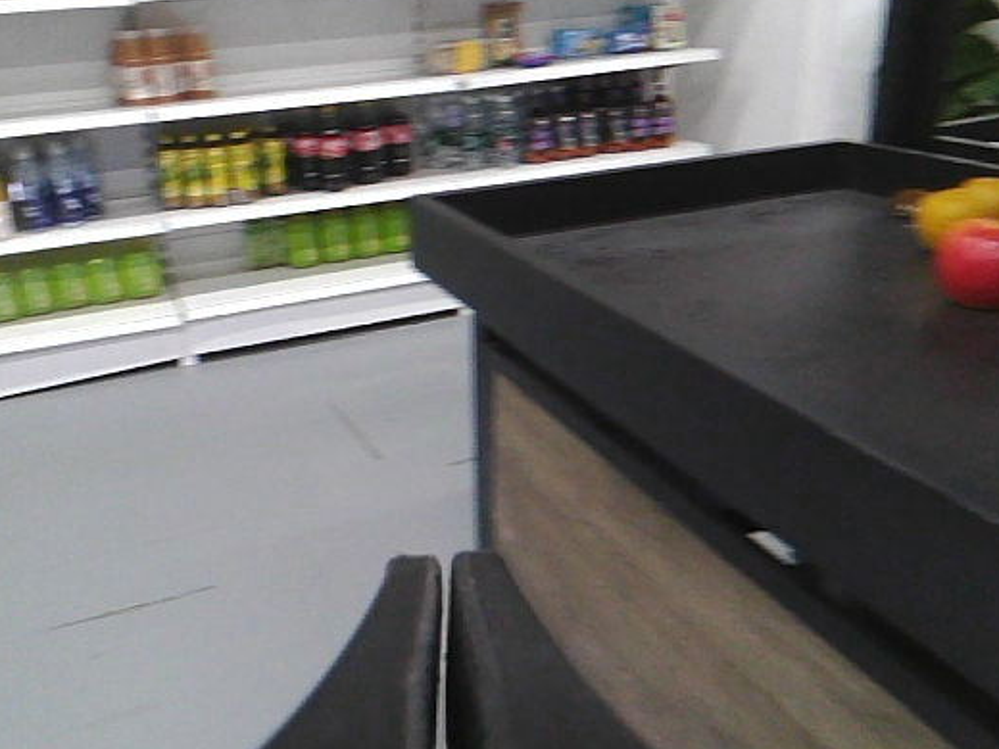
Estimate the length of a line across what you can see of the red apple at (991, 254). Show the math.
Actual size ≈ 8.6 cm
Edges: (991, 219), (991, 308)
Size in the image = 308 - 219 = 89 px
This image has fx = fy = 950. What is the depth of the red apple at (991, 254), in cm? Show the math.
Distance from the camera = focal length * actual size / size in the image = 950 * 8.6 / 89 = 91.8 cm
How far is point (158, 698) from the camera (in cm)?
147.9
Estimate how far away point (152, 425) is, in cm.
240.1
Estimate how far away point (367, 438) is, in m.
2.27
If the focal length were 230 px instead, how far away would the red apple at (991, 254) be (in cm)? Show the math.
Distance from the camera = focal length * actual size / size in the image = 230 * 8.6 / 89 = 22.2 cm
